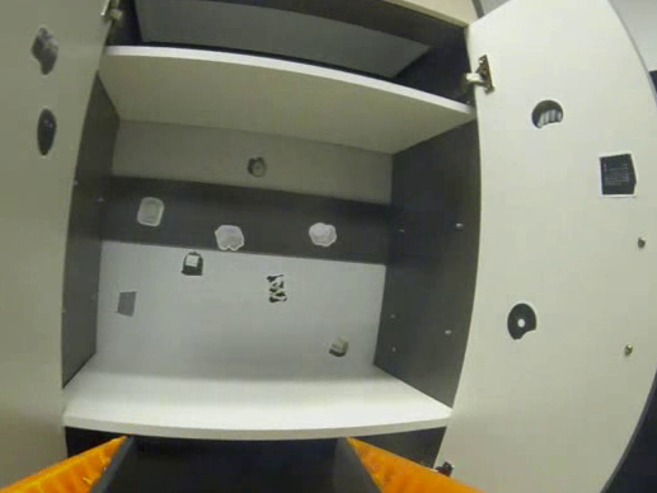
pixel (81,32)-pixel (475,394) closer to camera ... Pixel (81,32).
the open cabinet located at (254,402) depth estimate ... 450 mm.
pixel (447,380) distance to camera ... 490 mm.
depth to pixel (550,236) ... 360 mm.
